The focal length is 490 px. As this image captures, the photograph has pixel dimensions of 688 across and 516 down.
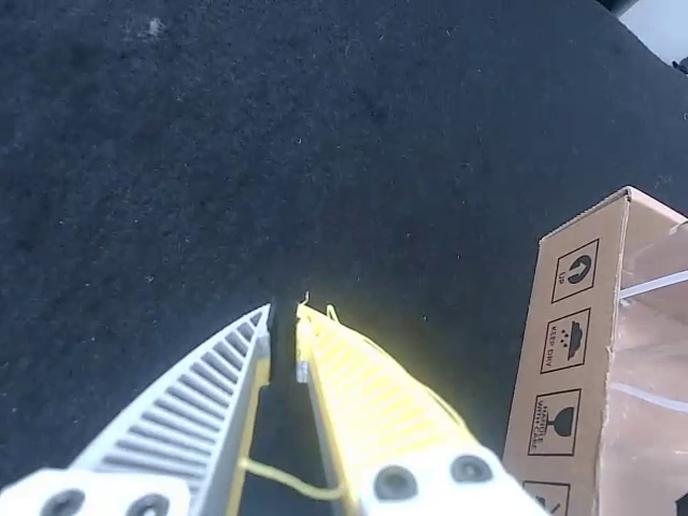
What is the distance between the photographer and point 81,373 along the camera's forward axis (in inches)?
6.29

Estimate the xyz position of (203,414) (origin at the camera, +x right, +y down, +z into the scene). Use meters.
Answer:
(-0.023, 0.029, 0.088)

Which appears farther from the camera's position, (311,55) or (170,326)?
(311,55)

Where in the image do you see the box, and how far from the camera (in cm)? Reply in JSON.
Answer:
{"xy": [602, 354], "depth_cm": 16.8}

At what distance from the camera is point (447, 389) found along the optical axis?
19.8 cm

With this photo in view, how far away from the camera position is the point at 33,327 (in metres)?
0.161

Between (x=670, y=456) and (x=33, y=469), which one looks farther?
(x=670, y=456)

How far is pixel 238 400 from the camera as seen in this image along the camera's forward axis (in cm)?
9.4

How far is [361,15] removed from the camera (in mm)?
267

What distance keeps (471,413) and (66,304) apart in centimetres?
15.7

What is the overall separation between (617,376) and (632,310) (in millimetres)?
38

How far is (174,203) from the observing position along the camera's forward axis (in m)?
0.192

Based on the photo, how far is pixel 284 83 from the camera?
9.14 inches

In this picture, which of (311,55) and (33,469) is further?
(311,55)

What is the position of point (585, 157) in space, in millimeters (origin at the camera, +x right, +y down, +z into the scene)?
(145, -54, 280)

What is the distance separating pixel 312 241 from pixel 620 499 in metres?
0.168

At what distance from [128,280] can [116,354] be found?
0.087ft

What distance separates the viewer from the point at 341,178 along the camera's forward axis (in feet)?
0.726
